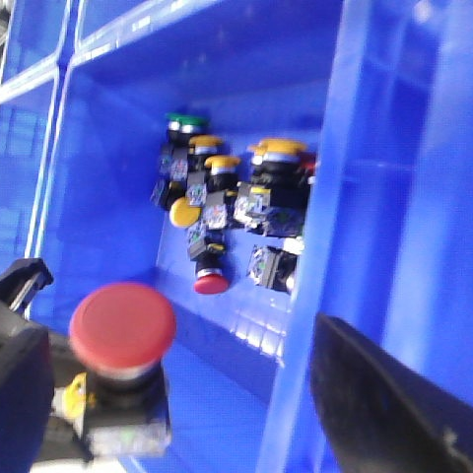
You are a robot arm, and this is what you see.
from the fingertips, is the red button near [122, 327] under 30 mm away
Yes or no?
No
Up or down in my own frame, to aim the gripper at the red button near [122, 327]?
Down
